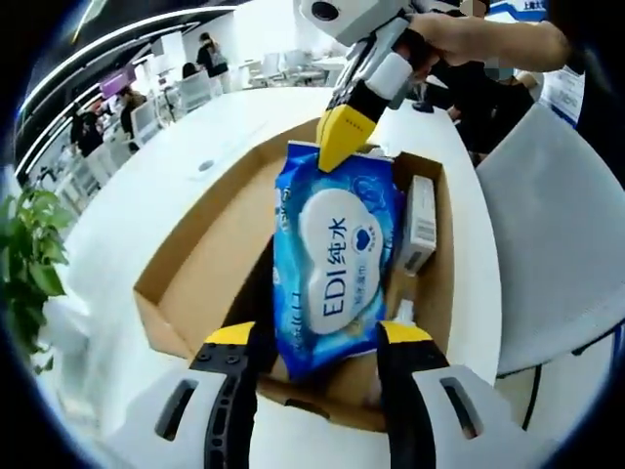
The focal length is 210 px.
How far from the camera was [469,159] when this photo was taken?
15.86 inches

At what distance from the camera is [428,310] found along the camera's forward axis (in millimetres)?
168

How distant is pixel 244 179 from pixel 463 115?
115.4 centimetres

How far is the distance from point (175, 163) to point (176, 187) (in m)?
0.14

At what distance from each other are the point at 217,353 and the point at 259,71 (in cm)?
480.6

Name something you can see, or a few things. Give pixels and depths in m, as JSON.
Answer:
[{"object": "small bottle", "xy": [399, 315], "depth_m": 0.185}, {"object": "open shoe box", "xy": [200, 283], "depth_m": 0.206}, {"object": "white table", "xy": [146, 205], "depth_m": 0.343}, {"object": "white carton", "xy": [422, 223], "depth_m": 0.203}, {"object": "blue wet-wipe pack", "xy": [337, 262], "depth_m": 0.135}]

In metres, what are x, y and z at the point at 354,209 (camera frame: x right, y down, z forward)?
(0.025, -0.017, 0.143)

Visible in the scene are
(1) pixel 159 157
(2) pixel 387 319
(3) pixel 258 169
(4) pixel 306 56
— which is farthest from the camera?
(4) pixel 306 56

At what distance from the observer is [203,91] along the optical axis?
2109 mm

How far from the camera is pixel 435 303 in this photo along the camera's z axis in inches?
6.22

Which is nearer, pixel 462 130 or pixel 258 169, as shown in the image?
pixel 258 169

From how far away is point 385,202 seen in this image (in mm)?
154

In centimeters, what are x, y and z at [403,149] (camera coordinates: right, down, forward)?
(18.9, -18.7, 41.0)

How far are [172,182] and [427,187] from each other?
1.667 ft

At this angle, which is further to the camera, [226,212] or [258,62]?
[258,62]

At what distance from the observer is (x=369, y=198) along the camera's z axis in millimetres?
149

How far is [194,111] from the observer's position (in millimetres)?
758

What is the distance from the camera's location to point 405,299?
0.704 feet
